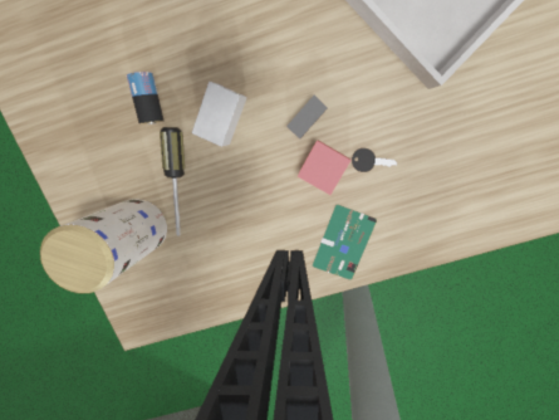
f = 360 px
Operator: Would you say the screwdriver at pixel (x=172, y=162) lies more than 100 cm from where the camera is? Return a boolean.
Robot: False
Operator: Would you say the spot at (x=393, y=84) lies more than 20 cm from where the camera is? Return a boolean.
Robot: True
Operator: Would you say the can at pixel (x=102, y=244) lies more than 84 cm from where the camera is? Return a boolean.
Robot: False
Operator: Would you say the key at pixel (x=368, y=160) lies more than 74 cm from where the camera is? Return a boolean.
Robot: False
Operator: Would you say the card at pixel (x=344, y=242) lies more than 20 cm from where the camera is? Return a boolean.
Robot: True
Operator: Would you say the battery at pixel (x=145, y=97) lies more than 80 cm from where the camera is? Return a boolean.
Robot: False
